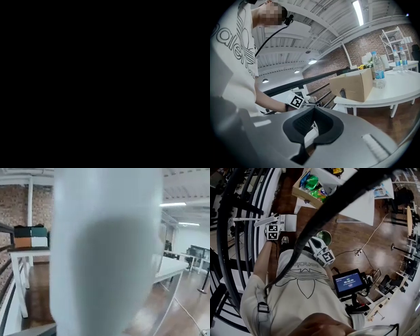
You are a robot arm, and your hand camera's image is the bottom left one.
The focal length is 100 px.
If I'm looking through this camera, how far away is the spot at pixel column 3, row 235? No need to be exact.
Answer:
~1.72 meters
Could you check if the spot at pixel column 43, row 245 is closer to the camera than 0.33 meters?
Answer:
no
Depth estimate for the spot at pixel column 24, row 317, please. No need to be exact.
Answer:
~0.66 meters
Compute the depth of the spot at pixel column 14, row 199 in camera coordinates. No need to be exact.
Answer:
~1.83 meters
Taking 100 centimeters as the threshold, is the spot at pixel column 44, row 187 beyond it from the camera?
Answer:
yes
